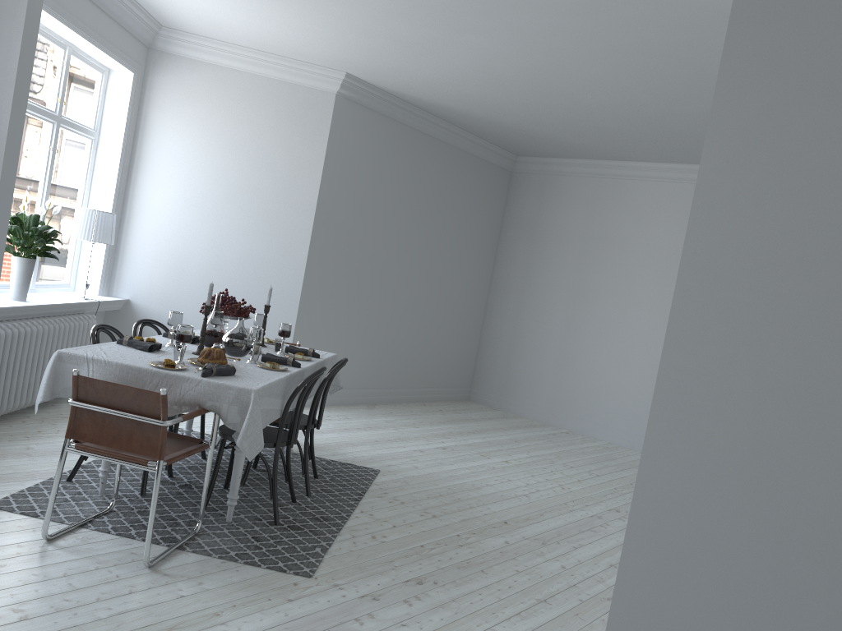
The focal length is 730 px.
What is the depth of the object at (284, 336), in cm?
497.4
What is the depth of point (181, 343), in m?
3.83
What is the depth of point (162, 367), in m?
3.74
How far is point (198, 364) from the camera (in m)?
4.02
